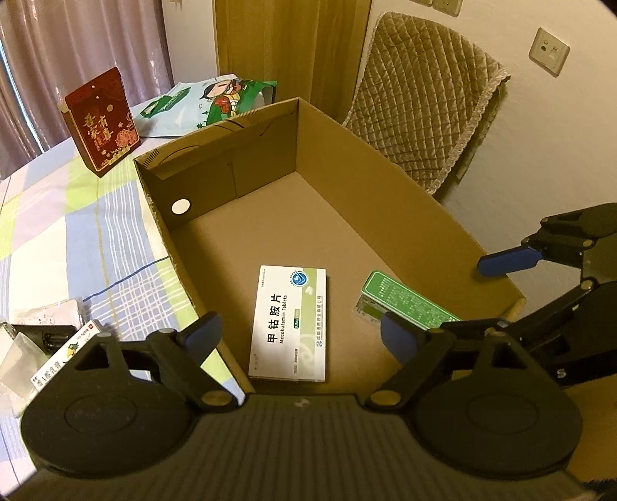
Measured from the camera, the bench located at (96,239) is 13 inches away.
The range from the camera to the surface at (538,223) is 22 inches.
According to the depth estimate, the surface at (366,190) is 12 inches from the camera.
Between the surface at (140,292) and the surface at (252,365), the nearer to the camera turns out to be the surface at (252,365).
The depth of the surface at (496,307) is 8 inches.
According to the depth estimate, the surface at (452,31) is 19 inches from the camera.
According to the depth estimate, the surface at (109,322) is 11 inches from the camera.
